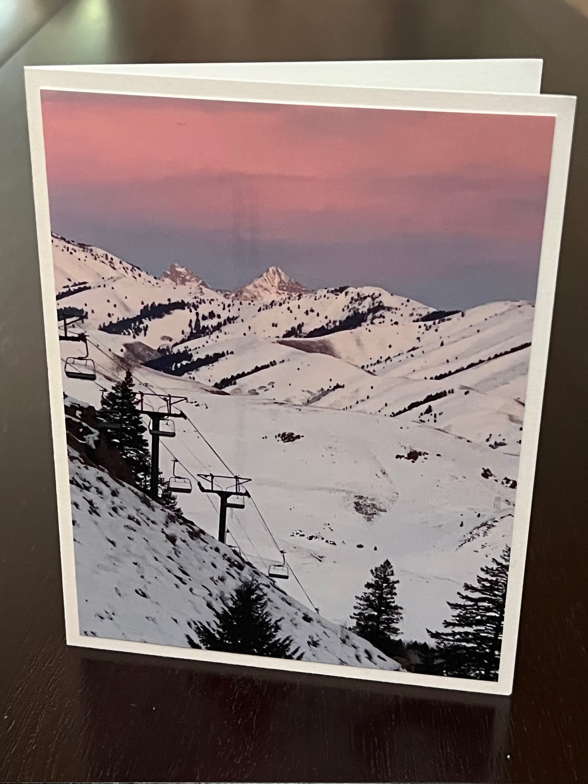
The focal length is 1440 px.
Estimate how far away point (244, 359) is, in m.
0.329
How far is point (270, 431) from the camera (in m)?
0.335
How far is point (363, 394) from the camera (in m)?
0.329
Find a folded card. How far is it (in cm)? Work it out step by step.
Pixel: (299, 357)
Opposite edges: (285, 65), (313, 672)
Size in the image = √((313 − 285)² + (672 − 65)²) = 608 px
Physical size ≈ 13.8 cm
Depth = focal length × physical size / size in the image = 1440 × 13.8 / 608 = 32.7 cm
